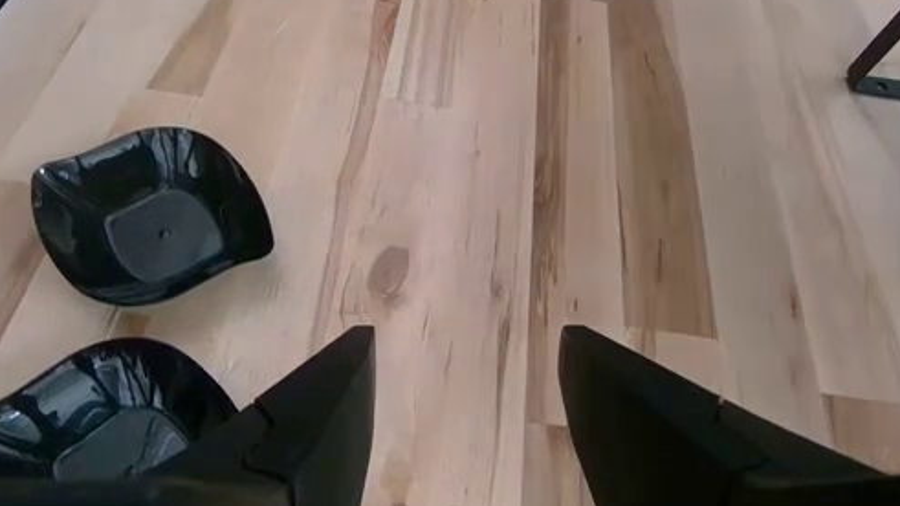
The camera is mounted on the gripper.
Query: Is the glossy black leaf-shaped mini plate at (149, 211) located at the right of the gripper, in this picture?
Result: no
Query: how far do I still have to push forward to be even with the glossy black leaf-shaped mini plate at (149, 211)
Give it in millimeters. Roughly is fine. Use a full sentence.
Result: The glossy black leaf-shaped mini plate at (149, 211) lies ahead of the gripper tips, along the gripper axis, by 170 mm.
